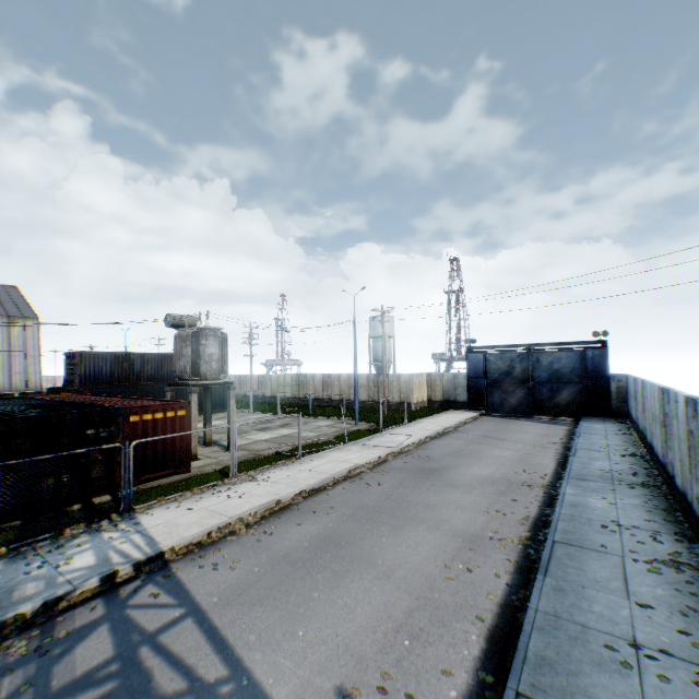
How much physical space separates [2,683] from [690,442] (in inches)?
553

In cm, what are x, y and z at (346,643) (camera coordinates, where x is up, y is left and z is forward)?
(-481, 4, 571)

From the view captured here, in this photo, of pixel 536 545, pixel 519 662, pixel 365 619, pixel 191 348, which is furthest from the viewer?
pixel 191 348

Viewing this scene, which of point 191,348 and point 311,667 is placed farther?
point 191,348

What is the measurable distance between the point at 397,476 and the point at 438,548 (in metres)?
5.72

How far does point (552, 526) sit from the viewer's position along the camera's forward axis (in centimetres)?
924

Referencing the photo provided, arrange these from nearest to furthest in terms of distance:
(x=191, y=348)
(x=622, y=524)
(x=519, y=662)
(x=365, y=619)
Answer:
1. (x=519, y=662)
2. (x=365, y=619)
3. (x=622, y=524)
4. (x=191, y=348)

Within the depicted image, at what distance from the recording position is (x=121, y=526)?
31.9 ft

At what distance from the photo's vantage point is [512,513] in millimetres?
10570

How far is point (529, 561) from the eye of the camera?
7.99m

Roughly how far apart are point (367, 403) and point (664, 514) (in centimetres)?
2745

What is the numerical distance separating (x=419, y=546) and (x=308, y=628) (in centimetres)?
365

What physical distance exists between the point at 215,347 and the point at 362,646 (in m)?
15.0

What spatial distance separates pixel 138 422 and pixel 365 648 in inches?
446

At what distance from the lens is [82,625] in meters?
6.24

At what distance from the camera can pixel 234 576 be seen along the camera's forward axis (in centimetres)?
764

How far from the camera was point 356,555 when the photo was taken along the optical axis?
27.6 ft

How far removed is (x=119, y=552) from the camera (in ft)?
27.4

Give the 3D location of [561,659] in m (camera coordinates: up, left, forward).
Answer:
(-4.52, -3.10, 5.11)

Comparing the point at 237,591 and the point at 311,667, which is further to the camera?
the point at 237,591

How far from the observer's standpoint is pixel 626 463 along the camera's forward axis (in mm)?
14914

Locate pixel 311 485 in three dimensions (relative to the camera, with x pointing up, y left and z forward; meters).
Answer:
(-5.01, 1.39, 12.88)

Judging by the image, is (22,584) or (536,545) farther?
(536,545)
